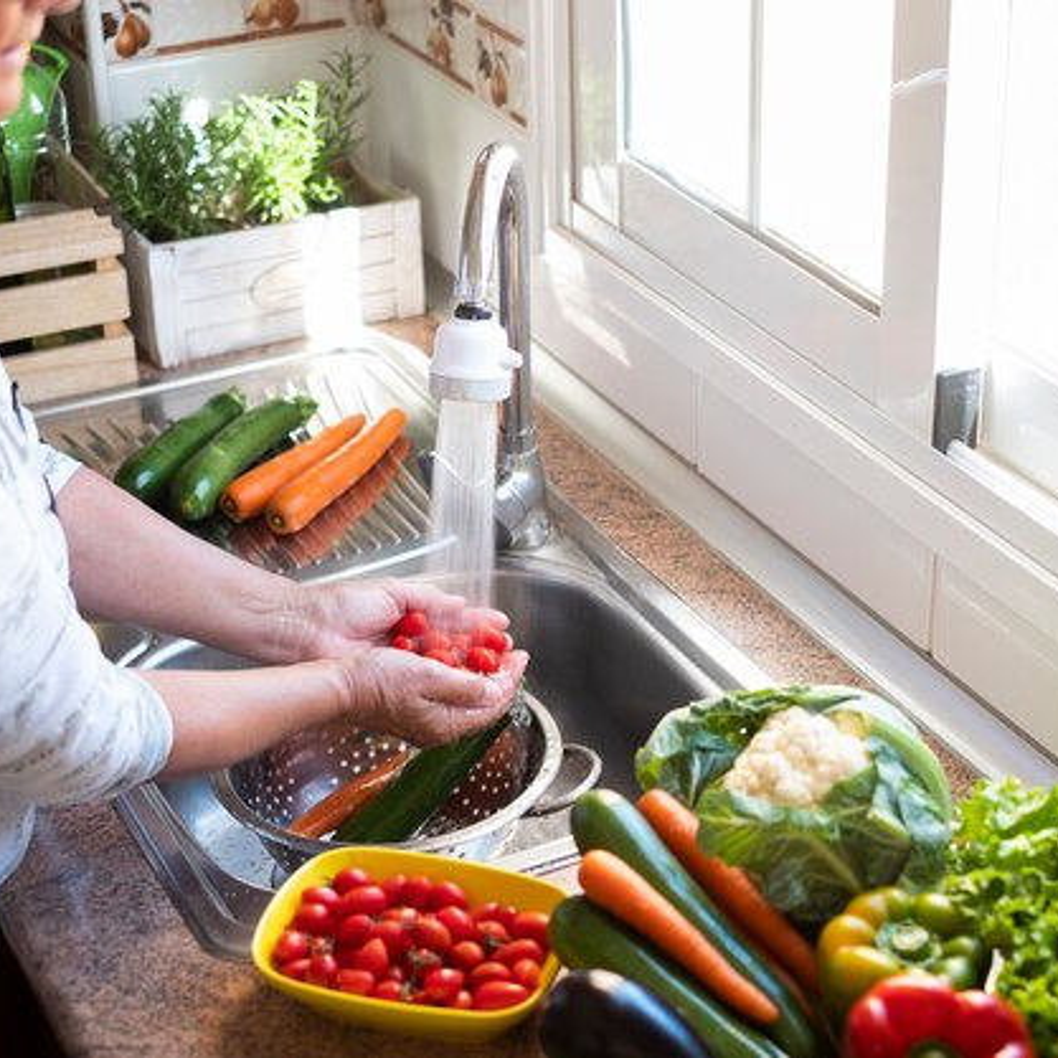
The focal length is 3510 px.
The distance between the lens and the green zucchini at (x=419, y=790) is 7.9 feet.
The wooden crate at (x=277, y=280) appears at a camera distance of 9.5 feet.
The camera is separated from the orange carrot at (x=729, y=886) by 6.8 feet.
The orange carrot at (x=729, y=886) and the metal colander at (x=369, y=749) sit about 1.8 feet from each other.
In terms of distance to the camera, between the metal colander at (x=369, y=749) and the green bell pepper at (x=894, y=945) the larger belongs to the metal colander.
